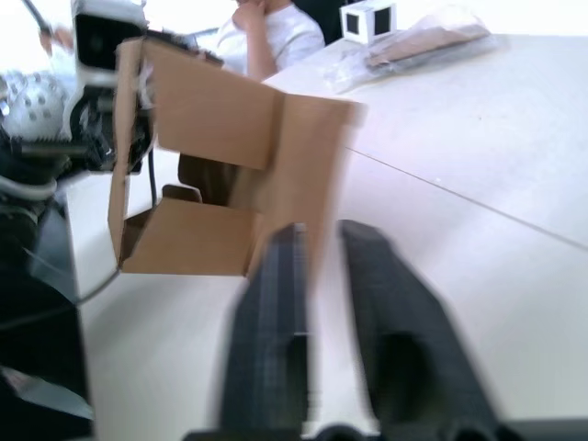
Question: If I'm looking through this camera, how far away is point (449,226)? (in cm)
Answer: Somewhere near 33.4 cm.

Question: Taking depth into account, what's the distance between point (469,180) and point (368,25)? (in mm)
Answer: About 506 mm.

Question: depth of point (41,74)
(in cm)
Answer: Point (41,74) sits about 28.7 cm away.

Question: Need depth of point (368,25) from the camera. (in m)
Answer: 0.736 m.

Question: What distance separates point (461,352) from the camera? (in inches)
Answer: Point (461,352) sits about 2.6 in away.

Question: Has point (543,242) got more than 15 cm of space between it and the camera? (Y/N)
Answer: Y

